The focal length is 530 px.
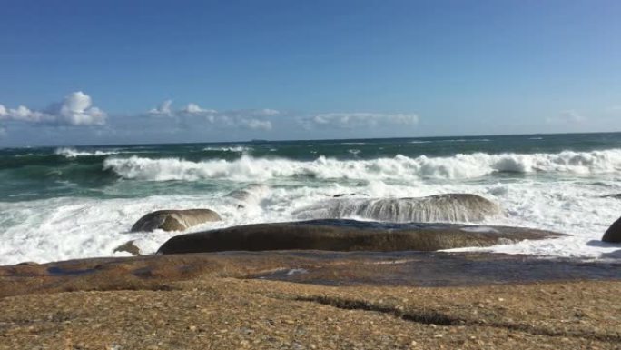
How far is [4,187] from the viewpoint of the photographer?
2998 cm

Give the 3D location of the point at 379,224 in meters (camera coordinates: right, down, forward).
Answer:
(1.73, 1.24, 13.45)

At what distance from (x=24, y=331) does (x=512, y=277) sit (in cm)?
674

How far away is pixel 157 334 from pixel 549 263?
7217mm

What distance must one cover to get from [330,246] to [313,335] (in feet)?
23.4

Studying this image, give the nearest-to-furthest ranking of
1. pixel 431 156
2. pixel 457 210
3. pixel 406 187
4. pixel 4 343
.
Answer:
pixel 4 343, pixel 457 210, pixel 406 187, pixel 431 156

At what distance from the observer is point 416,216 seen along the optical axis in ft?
49.5

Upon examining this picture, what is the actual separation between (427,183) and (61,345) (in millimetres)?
26240

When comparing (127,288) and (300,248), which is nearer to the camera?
(127,288)

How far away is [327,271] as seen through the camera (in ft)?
29.6

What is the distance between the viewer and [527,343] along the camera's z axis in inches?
184

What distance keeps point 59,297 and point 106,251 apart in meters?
7.24

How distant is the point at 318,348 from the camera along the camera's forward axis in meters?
4.45

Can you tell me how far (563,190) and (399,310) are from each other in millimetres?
17143

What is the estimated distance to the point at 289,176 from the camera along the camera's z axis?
35.3 m

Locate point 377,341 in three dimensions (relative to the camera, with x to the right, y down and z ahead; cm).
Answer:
(58, 145, 465)

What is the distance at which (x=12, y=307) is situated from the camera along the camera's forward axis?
624 cm

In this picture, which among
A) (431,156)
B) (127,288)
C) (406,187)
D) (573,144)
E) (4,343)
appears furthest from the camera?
(573,144)

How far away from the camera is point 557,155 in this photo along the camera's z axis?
38.4m

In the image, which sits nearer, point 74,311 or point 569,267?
point 74,311

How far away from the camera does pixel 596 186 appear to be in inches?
902

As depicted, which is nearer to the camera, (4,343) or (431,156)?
(4,343)

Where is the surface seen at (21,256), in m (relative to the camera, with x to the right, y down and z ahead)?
(-7.30, 2.06, 13.45)
